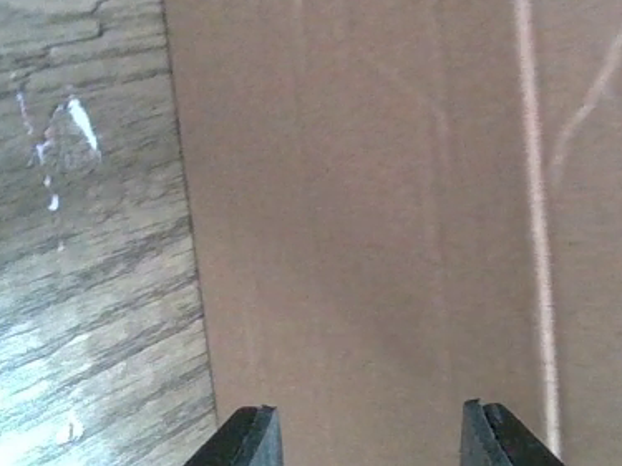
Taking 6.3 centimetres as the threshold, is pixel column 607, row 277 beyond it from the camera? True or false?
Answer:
true
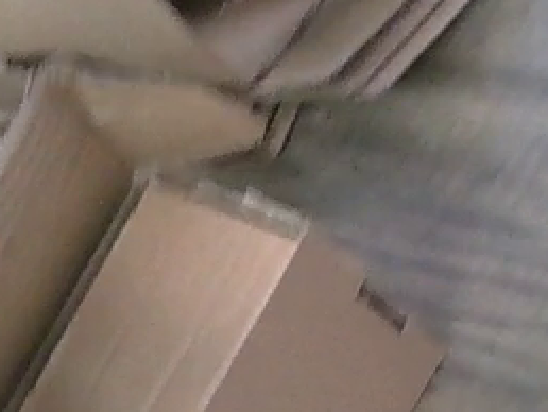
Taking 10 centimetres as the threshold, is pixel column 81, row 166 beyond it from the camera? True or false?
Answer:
true
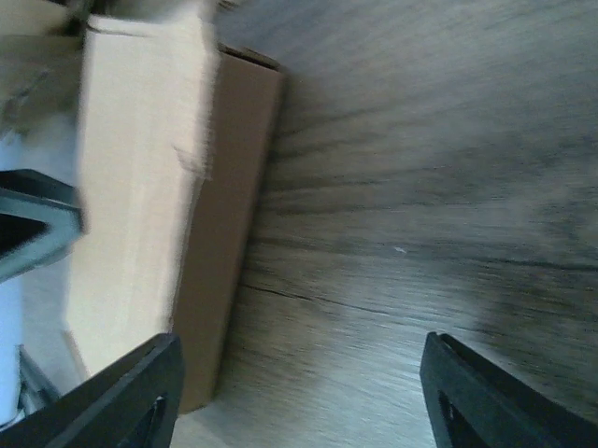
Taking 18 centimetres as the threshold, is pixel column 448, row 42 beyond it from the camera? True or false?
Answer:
false
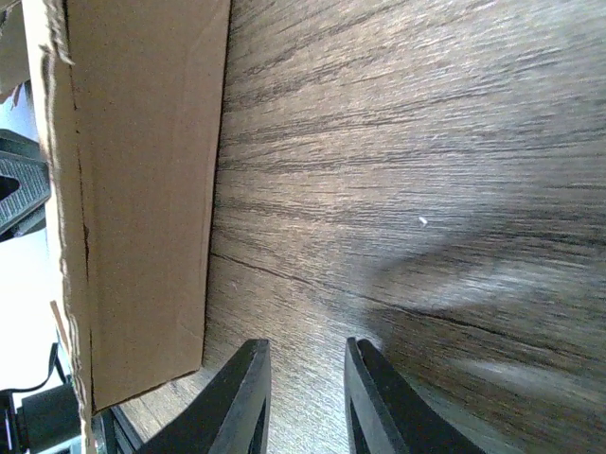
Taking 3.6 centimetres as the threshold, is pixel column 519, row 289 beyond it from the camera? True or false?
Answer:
true
